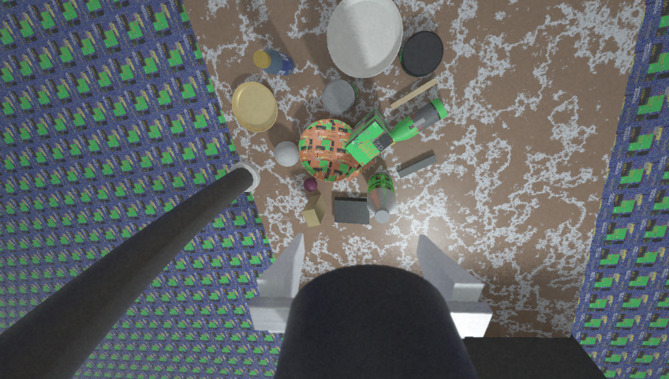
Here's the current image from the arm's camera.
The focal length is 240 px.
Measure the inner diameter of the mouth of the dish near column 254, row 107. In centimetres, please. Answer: 12.0
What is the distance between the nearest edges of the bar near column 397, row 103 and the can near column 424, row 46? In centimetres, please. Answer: 1.4
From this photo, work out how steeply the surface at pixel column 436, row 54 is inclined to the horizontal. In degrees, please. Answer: 1
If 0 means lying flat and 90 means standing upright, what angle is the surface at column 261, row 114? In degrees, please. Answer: 0
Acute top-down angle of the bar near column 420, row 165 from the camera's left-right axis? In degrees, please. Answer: 31
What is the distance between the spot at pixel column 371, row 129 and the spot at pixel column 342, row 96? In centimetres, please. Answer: 14.8
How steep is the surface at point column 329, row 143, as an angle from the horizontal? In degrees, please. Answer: 0
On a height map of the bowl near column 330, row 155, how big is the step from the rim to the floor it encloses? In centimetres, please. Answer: 4.6
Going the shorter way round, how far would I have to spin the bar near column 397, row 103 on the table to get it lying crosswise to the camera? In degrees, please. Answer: 32
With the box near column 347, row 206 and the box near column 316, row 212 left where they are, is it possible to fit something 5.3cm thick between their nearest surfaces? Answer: No
